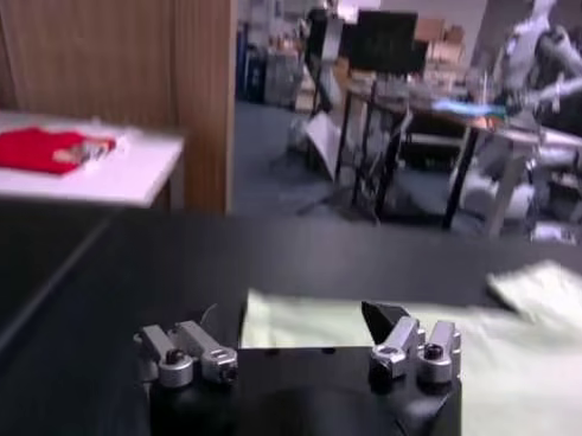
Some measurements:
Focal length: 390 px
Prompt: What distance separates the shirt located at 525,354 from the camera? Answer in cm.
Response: Somewhere near 40.8 centimetres.

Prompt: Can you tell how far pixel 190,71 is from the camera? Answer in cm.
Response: It's roughly 118.1 centimetres from the lens.

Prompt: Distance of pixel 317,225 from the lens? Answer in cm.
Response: 63.9 centimetres or so.

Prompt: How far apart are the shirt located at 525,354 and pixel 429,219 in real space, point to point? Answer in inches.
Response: 96.7 inches

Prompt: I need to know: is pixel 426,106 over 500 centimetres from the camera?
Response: No.

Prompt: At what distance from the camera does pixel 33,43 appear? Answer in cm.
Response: Looks like 115.6 centimetres.

